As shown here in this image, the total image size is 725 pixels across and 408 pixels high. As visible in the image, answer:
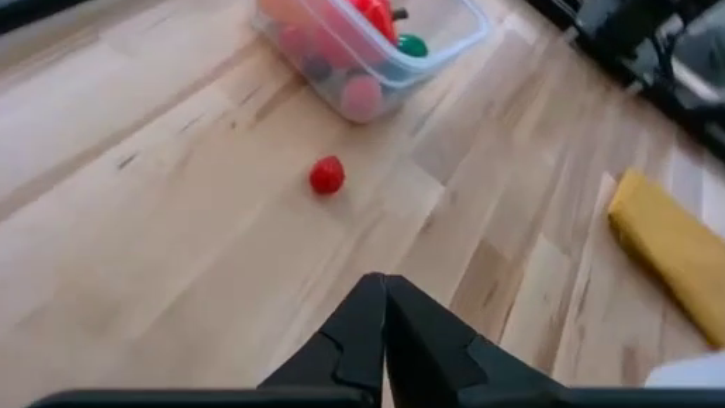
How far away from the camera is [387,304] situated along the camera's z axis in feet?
0.29

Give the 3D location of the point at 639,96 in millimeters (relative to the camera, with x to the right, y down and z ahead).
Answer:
(363, -141, 608)

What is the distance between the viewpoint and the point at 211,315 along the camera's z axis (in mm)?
232

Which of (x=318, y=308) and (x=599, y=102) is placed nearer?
(x=318, y=308)

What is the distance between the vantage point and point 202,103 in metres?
0.29

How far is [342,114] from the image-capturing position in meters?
0.34

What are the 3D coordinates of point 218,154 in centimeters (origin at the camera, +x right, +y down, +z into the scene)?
(-8.9, -3.1, 28.2)

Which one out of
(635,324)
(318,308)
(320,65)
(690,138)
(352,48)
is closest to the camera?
(318,308)

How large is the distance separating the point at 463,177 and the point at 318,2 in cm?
17.3

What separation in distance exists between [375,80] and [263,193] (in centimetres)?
10.7

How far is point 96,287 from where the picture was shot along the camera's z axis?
21.4 centimetres

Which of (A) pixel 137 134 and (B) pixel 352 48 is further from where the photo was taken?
(B) pixel 352 48

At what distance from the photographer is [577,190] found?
17.26 inches

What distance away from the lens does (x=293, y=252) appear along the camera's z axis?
272mm

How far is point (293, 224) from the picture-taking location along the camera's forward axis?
28.1 centimetres

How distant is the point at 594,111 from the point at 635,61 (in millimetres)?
127

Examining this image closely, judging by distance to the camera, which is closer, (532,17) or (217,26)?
(217,26)

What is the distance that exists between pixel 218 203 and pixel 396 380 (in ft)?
0.66

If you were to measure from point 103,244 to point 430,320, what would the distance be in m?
0.20

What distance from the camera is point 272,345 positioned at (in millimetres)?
238

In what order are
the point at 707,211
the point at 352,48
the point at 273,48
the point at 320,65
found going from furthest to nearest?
the point at 707,211 > the point at 273,48 > the point at 320,65 > the point at 352,48

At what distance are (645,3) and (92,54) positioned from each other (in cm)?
59.6

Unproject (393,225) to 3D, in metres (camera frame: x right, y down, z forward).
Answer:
(0.021, 0.015, 0.316)
